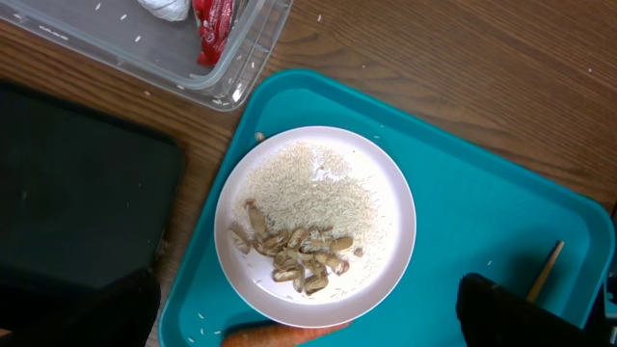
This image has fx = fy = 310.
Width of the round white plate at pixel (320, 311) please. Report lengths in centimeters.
Looks like 18.6 centimeters.
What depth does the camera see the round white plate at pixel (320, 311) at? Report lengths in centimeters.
Somewhere near 29.8 centimeters.
